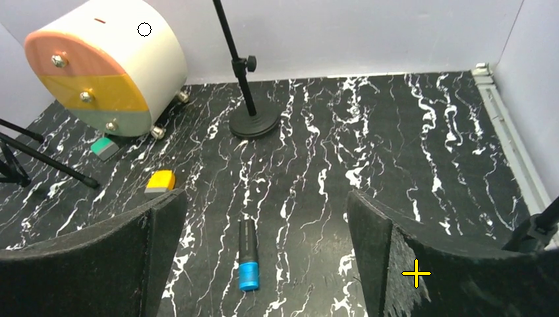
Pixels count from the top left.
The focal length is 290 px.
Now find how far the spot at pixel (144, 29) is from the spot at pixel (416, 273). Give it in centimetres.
Around 61 cm, point to point.
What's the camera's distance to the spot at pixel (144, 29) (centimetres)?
54 cm, roughly.
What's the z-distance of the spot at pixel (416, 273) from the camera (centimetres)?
Maybe 8 cm.
